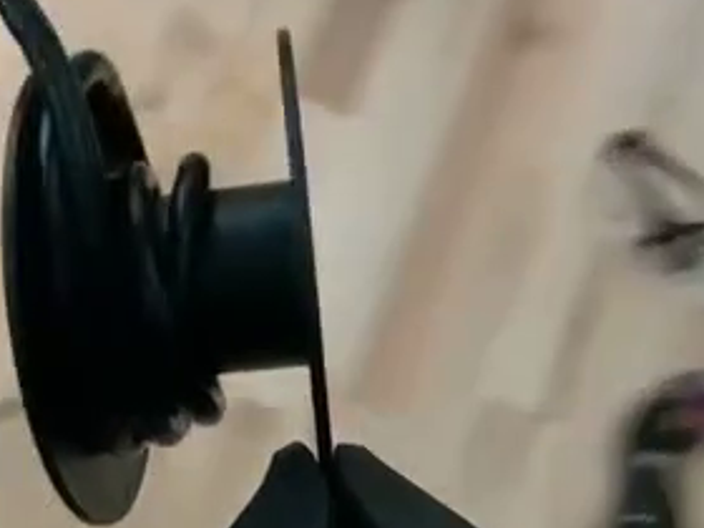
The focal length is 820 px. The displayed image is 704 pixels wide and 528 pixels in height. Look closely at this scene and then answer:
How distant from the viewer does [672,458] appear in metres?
0.478

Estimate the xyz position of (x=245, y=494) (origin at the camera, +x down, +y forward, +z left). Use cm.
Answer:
(12.3, 42.2, 5.7)

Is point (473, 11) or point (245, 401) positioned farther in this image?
point (473, 11)

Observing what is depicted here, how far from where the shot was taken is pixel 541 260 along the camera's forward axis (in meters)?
0.504

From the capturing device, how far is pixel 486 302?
0.488 meters

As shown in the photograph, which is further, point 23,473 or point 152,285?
point 23,473

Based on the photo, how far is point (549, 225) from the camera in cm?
51.3

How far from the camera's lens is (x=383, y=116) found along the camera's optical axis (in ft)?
1.677

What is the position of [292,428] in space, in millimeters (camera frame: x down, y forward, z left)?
(90, 439, 33)

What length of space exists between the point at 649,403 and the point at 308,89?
0.898ft

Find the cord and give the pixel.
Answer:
[111, 237]

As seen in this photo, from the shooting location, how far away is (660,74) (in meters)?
0.565

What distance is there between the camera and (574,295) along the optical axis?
50.2cm

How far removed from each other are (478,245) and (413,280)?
1.84 inches

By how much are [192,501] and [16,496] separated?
0.092 meters

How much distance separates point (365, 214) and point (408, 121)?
6.8 centimetres

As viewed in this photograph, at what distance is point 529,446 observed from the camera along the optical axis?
0.466 metres

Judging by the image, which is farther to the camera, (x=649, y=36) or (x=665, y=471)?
(x=649, y=36)

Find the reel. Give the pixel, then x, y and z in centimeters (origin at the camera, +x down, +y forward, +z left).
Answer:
(157, 285), at (0.3, 11.2, 2.7)
